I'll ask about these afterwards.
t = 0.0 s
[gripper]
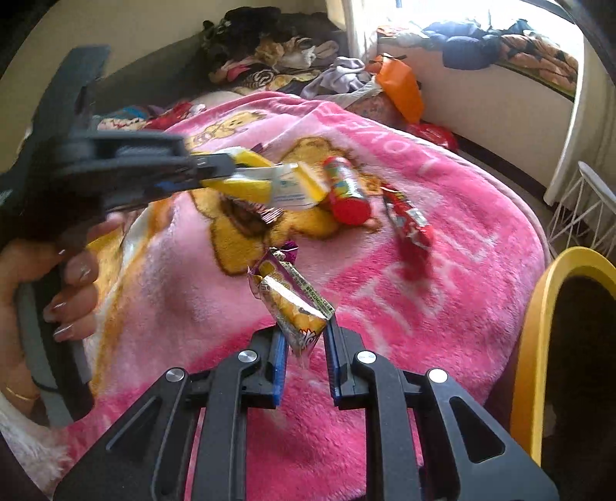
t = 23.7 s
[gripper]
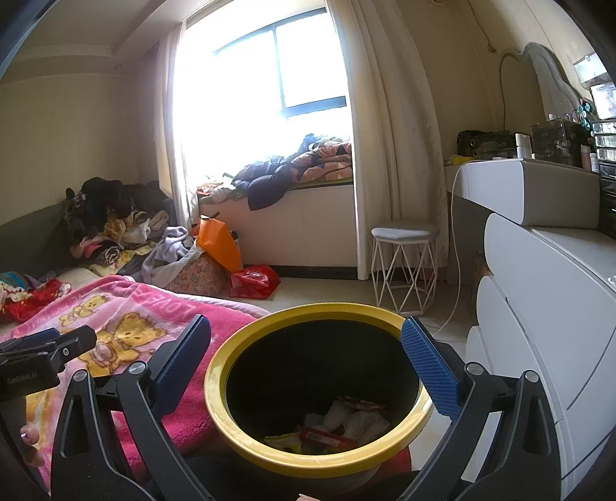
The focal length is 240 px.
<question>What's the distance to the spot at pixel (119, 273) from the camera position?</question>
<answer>135.4cm</answer>
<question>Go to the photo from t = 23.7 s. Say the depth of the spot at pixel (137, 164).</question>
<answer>215.0cm</answer>
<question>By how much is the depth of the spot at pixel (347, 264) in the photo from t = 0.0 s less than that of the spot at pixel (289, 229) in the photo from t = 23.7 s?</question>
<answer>149.0cm</answer>
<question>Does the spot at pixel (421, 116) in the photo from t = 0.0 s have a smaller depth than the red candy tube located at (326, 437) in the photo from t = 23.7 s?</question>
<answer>No</answer>
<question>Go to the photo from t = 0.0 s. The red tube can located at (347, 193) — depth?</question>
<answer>18.7cm</answer>
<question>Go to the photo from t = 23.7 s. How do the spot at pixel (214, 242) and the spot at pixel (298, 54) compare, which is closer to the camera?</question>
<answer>The spot at pixel (214, 242)</answer>
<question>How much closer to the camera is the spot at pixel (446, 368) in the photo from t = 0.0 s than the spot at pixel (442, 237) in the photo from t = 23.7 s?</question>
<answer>109.6cm</answer>
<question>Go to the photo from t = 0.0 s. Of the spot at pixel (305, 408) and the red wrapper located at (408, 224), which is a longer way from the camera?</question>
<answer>The red wrapper located at (408, 224)</answer>
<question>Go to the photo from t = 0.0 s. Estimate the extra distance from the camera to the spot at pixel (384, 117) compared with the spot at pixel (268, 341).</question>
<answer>108.6cm</answer>
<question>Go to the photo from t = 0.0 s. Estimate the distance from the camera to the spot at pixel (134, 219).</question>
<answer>26.3cm</answer>
